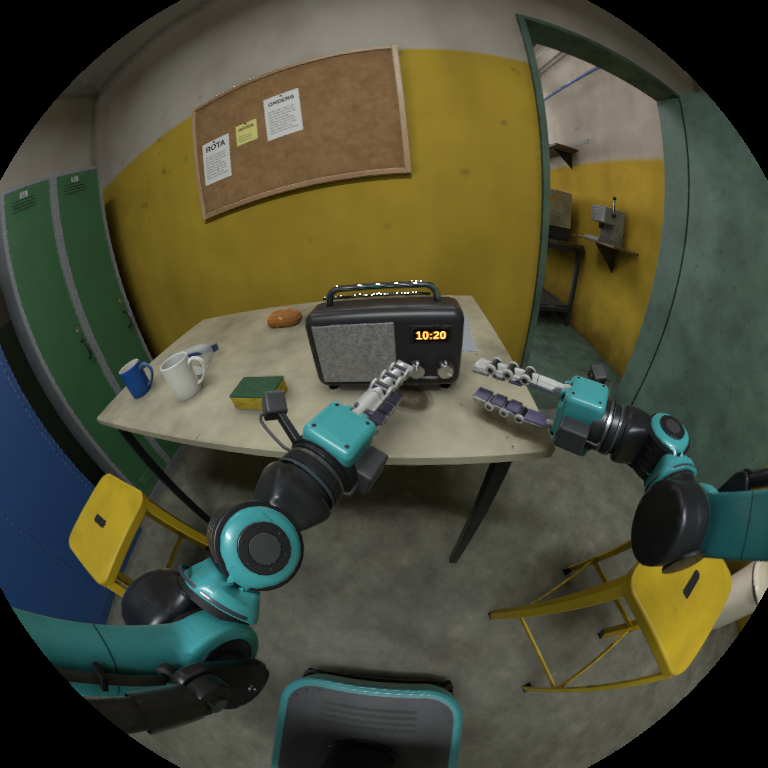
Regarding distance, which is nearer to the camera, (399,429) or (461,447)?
(461,447)

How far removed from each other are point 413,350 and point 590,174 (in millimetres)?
2806

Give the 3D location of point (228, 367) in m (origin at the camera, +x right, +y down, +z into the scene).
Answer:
(-0.410, -0.043, 0.606)

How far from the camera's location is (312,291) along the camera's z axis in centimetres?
102.7

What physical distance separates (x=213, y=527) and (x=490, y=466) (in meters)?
0.439

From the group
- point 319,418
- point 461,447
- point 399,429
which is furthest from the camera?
point 399,429

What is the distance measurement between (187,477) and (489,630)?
1656 mm

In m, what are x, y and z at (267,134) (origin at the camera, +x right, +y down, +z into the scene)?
(-0.443, -0.949, 0.599)

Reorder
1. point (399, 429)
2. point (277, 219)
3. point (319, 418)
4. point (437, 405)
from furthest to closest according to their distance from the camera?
point (277, 219) → point (437, 405) → point (399, 429) → point (319, 418)

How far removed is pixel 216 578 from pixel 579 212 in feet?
10.497

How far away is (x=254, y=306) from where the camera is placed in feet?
3.548

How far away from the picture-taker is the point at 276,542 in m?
0.141

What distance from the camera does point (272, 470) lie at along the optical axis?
0.182 m

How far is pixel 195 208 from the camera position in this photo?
2.554 feet

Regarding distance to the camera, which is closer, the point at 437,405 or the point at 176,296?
the point at 437,405

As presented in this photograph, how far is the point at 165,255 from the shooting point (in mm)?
907

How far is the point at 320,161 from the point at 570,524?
1.759 m

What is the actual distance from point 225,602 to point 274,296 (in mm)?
1150

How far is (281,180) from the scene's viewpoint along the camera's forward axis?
0.729 m

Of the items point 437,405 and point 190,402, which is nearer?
point 437,405

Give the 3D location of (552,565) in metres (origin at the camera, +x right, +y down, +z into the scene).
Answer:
(0.661, 0.712, 0.701)

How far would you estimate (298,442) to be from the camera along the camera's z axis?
0.221 m

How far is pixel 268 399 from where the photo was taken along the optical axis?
0.779 feet
